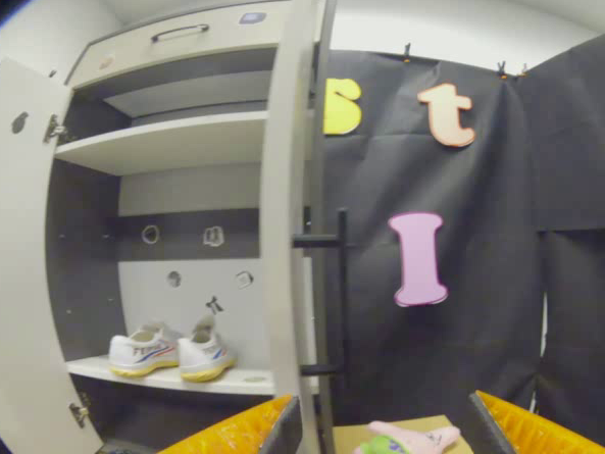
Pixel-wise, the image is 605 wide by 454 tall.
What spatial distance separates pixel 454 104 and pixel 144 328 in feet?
3.71

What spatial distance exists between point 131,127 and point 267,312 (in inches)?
32.61

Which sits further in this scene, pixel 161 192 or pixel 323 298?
pixel 161 192

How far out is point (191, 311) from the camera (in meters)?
0.72

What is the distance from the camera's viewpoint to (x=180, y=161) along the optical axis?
68.1 centimetres

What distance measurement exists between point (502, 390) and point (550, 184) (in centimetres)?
81.3

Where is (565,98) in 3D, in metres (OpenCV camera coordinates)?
(0.746, -0.498, 0.687)

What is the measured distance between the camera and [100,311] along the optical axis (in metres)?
0.63

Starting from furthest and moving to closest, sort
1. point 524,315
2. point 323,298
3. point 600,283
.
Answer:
point 524,315 > point 600,283 > point 323,298

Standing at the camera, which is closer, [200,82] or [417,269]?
[200,82]

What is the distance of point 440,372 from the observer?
86.5 centimetres

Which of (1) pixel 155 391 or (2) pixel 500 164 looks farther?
(2) pixel 500 164

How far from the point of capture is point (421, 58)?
100.8 centimetres

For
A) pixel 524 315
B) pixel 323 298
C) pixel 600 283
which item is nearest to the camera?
pixel 323 298

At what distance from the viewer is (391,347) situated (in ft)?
2.91

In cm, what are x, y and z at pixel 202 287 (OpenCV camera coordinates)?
(-23.5, 14.7, 72.0)

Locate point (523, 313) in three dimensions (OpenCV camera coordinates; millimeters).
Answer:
(707, 304, 843)

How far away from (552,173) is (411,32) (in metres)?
0.82

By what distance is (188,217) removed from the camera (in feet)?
2.42

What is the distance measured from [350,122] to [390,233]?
0.42m

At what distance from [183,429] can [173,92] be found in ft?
2.73

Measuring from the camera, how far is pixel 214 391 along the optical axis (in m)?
0.46

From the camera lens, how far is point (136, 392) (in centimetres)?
66.2
